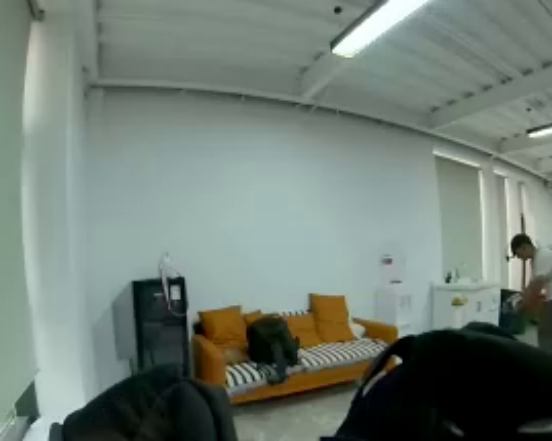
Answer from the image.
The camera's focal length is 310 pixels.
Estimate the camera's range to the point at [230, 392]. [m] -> Roughly 1.797 m from the viewpoint.
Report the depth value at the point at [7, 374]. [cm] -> I'd estimate 69.8 cm.
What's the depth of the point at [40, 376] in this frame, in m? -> About 1.023 m from the camera.
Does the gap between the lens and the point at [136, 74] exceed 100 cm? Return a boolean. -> true
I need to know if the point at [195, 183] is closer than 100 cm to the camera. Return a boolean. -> false
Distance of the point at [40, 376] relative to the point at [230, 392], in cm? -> It comes to 119.8 cm.
